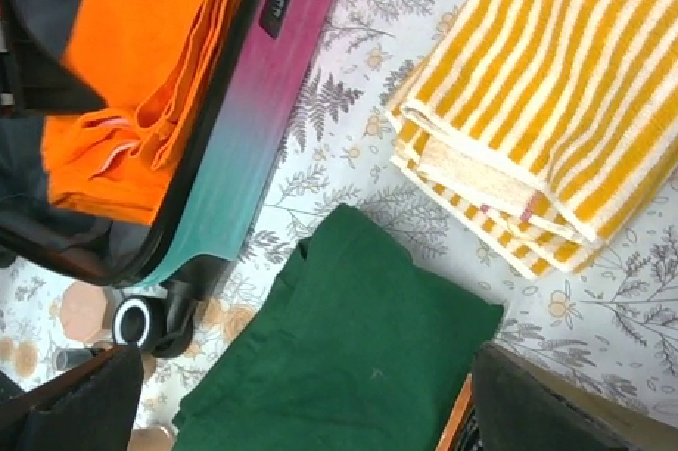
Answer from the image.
The lateral offset of the black caster wheel at column 136, row 323 from the gripper fingertips is 0.15 metres left.
The lateral offset of the towel at column 582, row 70 from the gripper fingertips is 0.17 metres right.
The forward distance from the fingertips along the gripper's pointing direction to the towel at column 582, row 70 is 0.24 metres.
The forward distance from the fingertips along the gripper's pointing direction to the black caster wheel at column 136, row 323 is 0.21 metres.
